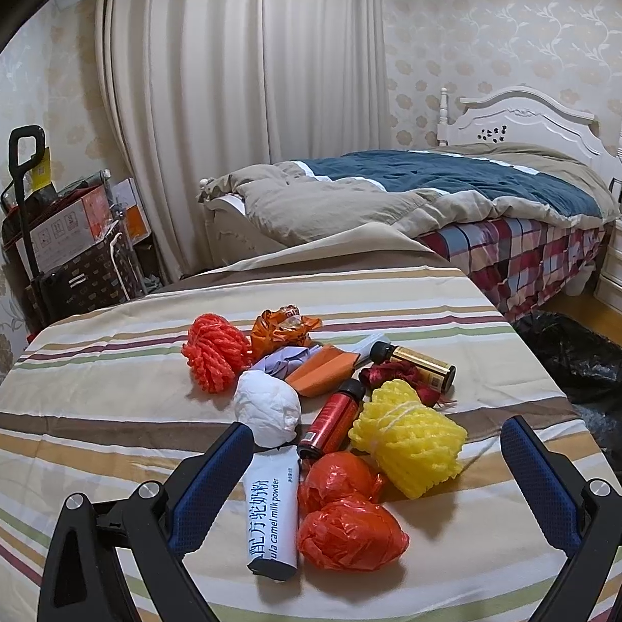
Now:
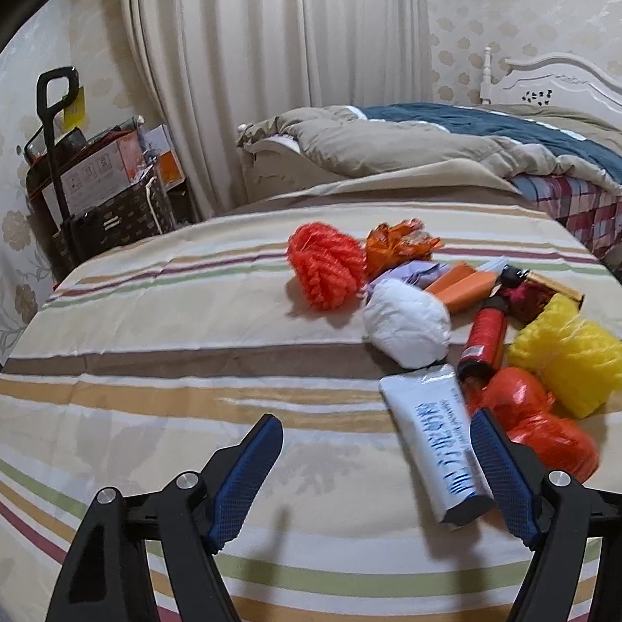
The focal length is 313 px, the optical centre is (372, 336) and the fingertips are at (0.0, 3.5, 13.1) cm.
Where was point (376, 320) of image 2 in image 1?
[238, 407]
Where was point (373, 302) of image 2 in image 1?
[236, 392]
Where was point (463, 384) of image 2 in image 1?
[300, 464]
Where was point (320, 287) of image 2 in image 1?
[206, 375]
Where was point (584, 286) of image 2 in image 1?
[469, 352]
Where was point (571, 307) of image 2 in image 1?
[398, 395]
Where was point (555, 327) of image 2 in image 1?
[373, 418]
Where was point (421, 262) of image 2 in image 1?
[294, 346]
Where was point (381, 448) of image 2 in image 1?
[235, 512]
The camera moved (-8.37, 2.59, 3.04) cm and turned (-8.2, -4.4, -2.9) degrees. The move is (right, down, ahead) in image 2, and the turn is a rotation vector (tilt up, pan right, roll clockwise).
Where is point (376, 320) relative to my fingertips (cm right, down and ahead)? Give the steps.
In image 1: (238, 407)
Lens distortion: too large to triangulate
Depth ≈ 18.6 cm
Right of the camera = (x - centre x) × depth / focal length = (376 - 372) × 18.6 / 313 = 0.2 cm
Down from the camera = (y - centre y) × depth / focal length = (320 - 336) × 18.6 / 313 = -1.0 cm
Offset = (right, down, depth) - fingertips = (0.2, -1.0, 18.6) - (0.0, 3.5, 13.1) = (0.2, -4.5, 5.5) cm
Between the fingers? no
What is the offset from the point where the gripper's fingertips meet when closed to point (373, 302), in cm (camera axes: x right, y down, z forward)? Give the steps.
In image 1: (236, 392)
Lens distortion: too large to triangulate
Depth ≈ 19.1 cm
Right of the camera = (x - centre x) × depth / focal length = (373 - 372) × 19.1 / 313 = 0.1 cm
Down from the camera = (y - centre y) × depth / focal length = (302 - 336) × 19.1 / 313 = -2.1 cm
Offset = (right, down, depth) - fingertips = (0.1, -2.1, 19.1) - (0.0, 3.5, 13.1) = (0.1, -5.6, 6.0) cm
Between the fingers? no
